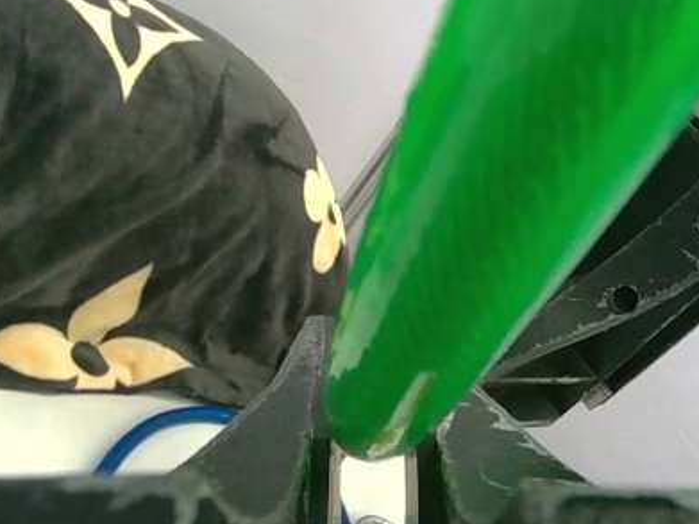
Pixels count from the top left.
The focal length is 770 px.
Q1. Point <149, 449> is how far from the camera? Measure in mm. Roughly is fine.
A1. It's about 543 mm away.

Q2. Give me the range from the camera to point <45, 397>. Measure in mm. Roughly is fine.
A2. Roughly 522 mm.

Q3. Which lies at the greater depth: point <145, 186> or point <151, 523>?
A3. That would be point <145, 186>.

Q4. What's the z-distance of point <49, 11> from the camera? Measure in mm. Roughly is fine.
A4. Around 494 mm.

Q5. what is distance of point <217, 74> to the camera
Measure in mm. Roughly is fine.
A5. 612 mm, roughly.

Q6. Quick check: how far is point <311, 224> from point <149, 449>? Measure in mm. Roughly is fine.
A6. ~230 mm

